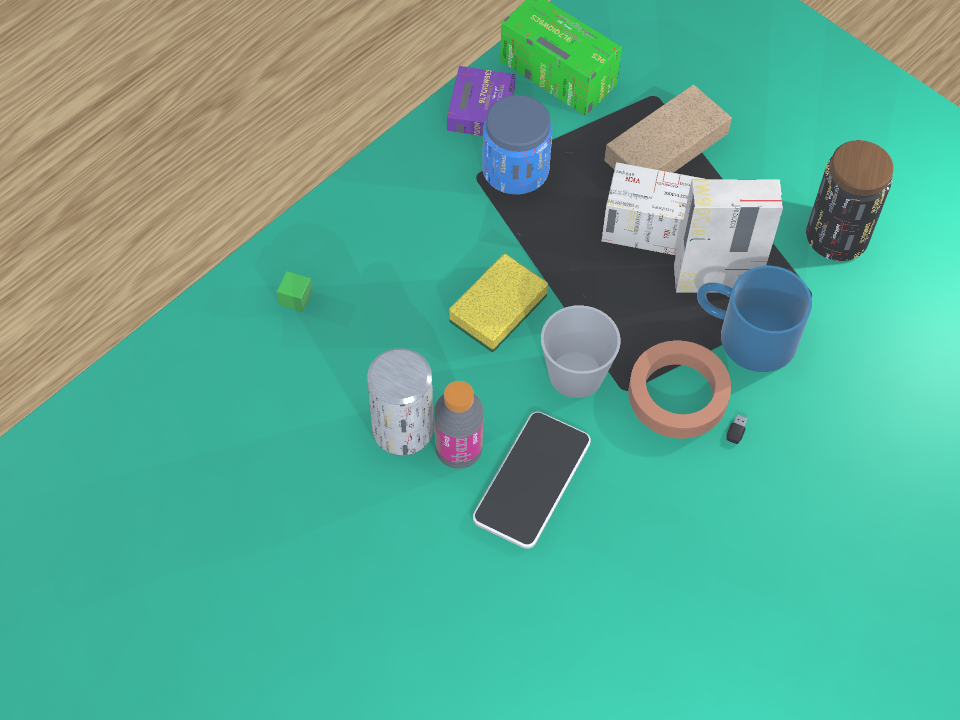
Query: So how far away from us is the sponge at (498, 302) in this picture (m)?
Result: 1.83m.
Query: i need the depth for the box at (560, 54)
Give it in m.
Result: 1.95m.
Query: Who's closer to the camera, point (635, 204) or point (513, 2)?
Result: Point (635, 204).
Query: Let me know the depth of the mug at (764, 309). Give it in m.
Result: 1.85m.
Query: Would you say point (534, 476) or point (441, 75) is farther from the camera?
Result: Point (441, 75).
